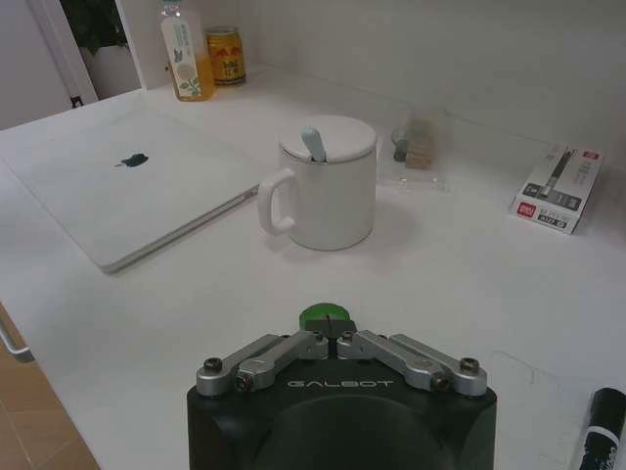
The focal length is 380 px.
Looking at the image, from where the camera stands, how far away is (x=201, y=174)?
1.476 ft

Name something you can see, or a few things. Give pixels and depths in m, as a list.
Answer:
- spoon (313, 144): 0.283 m

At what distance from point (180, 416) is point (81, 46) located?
9.057 feet

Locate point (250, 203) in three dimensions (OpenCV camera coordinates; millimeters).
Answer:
(-64, -38, 422)

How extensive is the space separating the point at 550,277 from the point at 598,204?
0.142 m

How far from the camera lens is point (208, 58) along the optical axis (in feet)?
2.072

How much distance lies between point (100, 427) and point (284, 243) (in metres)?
0.205

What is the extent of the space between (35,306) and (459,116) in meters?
0.574

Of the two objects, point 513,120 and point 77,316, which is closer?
point 77,316

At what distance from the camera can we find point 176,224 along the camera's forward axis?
0.380 metres

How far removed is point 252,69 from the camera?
0.779 m

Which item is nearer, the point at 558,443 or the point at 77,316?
the point at 558,443

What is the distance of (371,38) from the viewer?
60.9 centimetres

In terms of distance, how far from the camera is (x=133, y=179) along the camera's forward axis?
1.467 feet

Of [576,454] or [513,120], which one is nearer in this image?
[576,454]

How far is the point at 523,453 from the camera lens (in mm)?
224

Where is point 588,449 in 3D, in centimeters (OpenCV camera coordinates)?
(15.7, 11.9, 21.3)

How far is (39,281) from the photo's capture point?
340 millimetres
